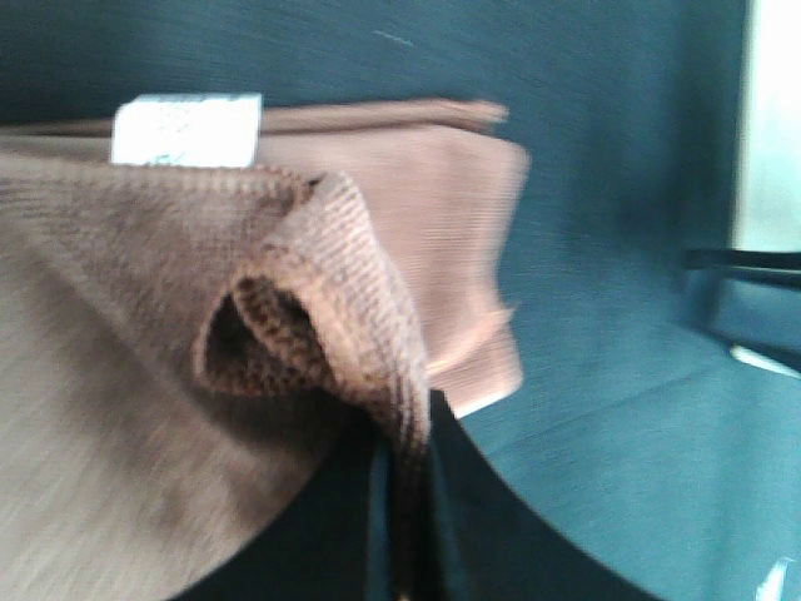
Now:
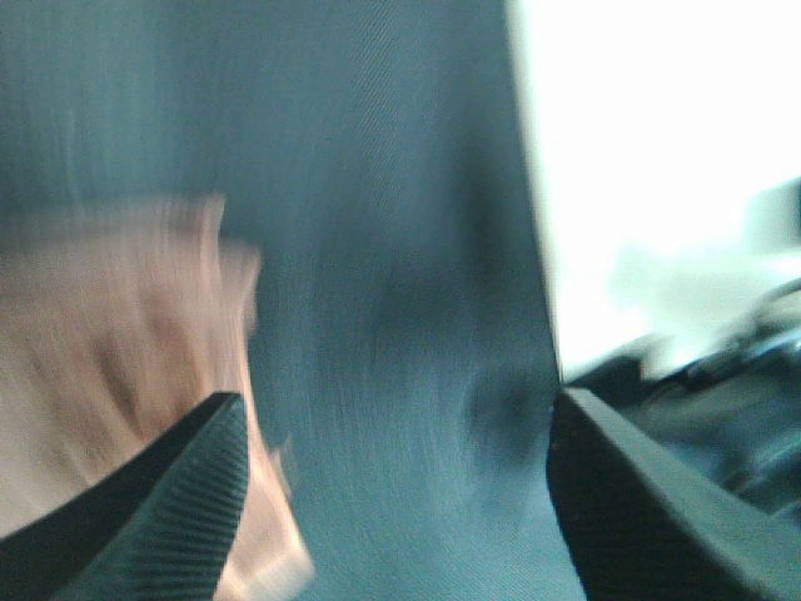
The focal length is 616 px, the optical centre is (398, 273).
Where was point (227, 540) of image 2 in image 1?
on the gripper
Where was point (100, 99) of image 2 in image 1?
out of view
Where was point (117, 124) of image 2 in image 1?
out of view
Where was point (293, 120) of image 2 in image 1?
out of view
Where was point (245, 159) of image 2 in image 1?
out of view
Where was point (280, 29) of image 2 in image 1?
out of view
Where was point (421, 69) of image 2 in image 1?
out of view
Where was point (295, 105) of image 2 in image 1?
out of view
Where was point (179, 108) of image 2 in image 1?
out of view
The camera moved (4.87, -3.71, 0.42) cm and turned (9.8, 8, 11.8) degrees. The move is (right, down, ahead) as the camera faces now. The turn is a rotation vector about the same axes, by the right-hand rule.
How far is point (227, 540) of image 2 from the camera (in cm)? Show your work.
In image 1: it moves with the camera, so can't triangulate
Depth ≈ 10.8 cm
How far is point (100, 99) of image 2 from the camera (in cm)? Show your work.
In image 1: out of view, so can't triangulate
Depth ≈ 22.4 cm
